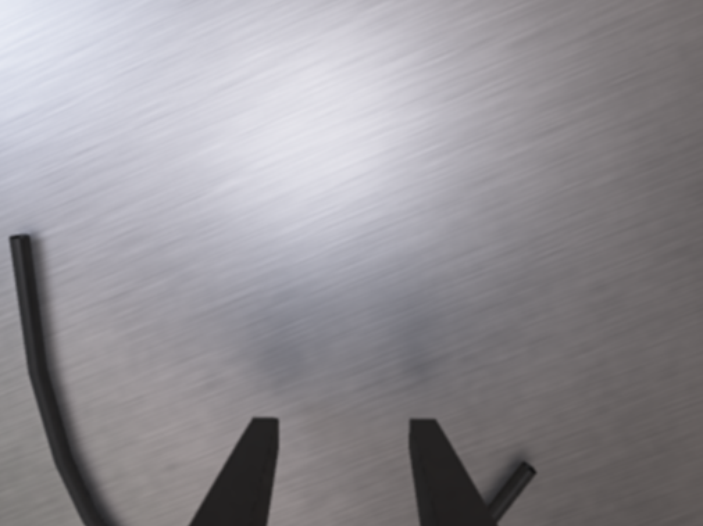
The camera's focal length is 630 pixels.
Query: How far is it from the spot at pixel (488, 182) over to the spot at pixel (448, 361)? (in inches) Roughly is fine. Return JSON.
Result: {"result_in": 2}
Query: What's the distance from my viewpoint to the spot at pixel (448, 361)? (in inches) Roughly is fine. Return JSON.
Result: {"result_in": 6}
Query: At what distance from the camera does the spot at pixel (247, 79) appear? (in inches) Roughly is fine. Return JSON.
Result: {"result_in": 6}
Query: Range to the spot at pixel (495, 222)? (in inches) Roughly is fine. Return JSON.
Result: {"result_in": 6}
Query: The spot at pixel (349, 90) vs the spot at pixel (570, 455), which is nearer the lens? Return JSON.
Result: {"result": "spot at pixel (349, 90)"}
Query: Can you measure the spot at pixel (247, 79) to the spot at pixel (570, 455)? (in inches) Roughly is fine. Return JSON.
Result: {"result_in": 5}
